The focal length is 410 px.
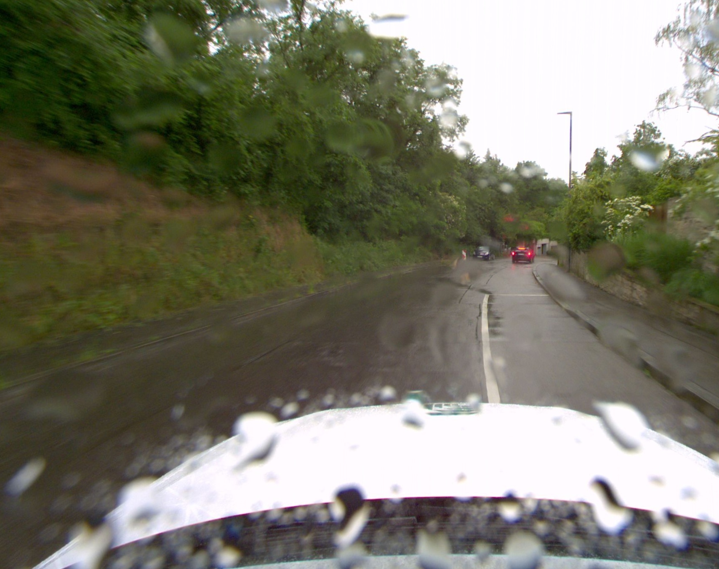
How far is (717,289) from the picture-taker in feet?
19.4

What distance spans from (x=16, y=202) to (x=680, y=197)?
11.8m

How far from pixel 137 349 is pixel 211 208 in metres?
6.91

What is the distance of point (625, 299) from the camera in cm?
932

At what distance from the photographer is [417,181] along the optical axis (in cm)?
3217

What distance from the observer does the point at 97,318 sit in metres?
7.98

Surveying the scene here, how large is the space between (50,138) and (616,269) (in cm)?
1293

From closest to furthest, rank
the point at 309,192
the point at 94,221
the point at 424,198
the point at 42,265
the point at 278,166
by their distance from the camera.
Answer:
the point at 42,265
the point at 94,221
the point at 278,166
the point at 309,192
the point at 424,198

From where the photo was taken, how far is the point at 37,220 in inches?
310

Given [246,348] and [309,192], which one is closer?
[246,348]

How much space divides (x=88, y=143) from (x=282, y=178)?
6895 millimetres

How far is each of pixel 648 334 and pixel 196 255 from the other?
9.85 meters

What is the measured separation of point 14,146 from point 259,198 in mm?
7677

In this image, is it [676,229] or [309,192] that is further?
[309,192]

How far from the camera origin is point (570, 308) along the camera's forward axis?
851cm

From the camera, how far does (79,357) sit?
6.05 m

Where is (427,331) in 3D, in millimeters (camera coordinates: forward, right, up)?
(7407, 1296, -838)

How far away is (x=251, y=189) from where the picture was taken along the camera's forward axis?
46.7 feet

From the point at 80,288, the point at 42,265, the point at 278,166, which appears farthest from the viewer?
the point at 278,166

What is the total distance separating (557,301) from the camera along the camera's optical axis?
10033mm

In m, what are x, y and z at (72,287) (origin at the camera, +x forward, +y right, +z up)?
(7.67, -4.50, 0.01)

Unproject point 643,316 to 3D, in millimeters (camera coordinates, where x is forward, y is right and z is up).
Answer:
(8232, 6387, -740)
